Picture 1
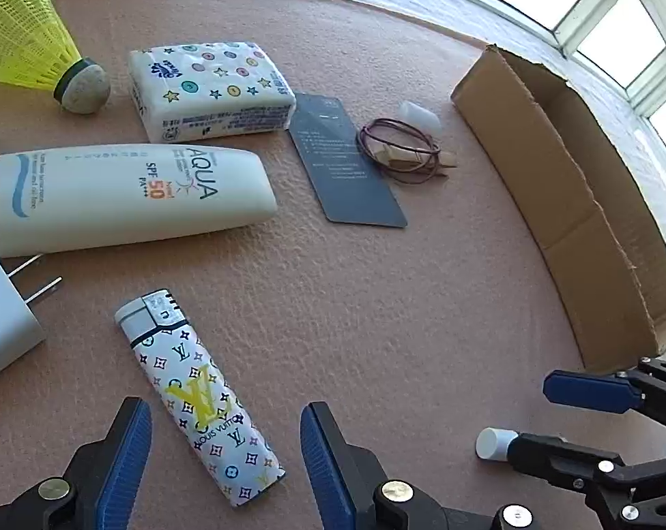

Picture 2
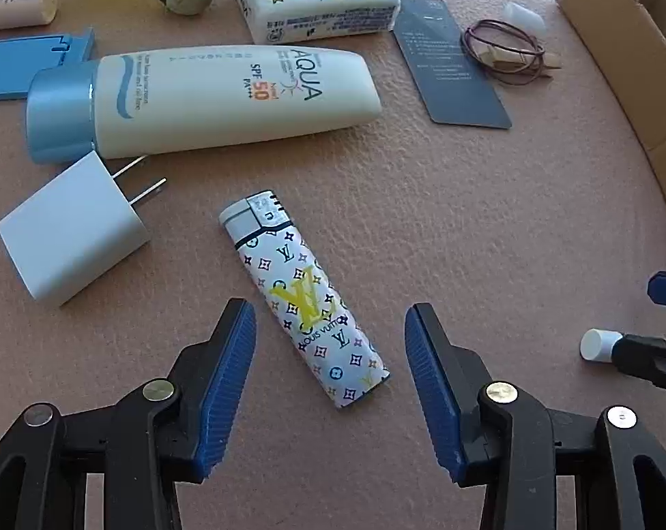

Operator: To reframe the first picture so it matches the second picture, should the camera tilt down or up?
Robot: Down.
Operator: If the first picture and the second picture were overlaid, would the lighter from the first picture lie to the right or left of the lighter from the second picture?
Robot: Left.
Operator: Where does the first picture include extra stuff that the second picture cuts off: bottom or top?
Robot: Top.
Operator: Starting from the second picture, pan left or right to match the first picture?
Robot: Right.
